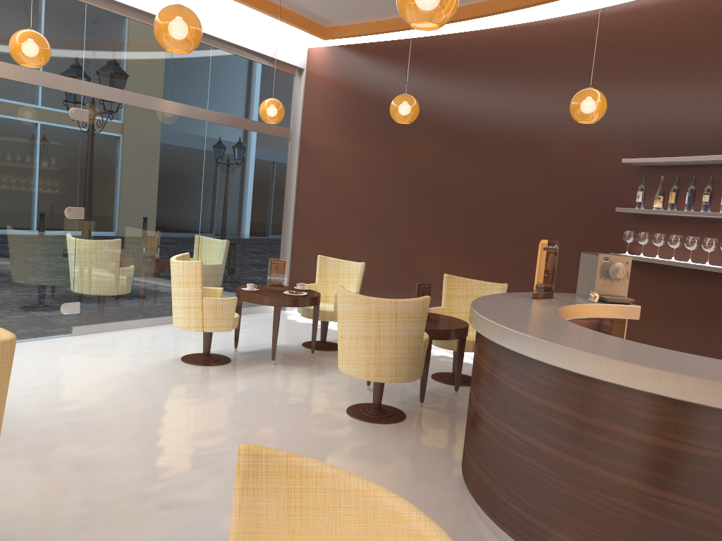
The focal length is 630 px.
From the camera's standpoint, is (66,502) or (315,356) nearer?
(66,502)

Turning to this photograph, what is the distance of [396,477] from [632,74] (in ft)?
14.6

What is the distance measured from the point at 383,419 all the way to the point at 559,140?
361 cm

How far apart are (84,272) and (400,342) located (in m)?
3.84

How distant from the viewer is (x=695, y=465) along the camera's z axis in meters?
2.42

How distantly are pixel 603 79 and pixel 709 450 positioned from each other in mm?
4711

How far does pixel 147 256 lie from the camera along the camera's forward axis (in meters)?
7.24

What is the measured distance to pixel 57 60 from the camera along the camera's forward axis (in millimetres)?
6096

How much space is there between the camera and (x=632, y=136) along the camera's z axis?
5908 mm

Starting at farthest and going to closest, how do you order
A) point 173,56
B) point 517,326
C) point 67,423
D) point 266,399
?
point 173,56
point 266,399
point 67,423
point 517,326

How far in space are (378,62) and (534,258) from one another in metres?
3.38

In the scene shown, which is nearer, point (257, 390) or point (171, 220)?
point (257, 390)

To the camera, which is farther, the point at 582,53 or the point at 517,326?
the point at 582,53

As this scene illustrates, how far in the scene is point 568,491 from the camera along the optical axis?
2768 millimetres

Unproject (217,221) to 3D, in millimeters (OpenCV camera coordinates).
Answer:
(-1847, -631, 8048)

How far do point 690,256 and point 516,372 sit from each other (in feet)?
9.77

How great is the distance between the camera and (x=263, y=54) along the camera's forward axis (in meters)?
8.23

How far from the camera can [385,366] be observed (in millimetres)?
4606

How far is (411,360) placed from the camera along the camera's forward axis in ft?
15.3

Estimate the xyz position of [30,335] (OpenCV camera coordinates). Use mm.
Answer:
(-3294, 650, 6235)

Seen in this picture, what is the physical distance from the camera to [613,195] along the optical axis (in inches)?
239

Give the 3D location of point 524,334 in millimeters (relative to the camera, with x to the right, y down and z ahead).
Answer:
(774, 301, 2951)

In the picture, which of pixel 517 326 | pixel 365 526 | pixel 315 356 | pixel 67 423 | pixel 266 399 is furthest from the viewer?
pixel 315 356
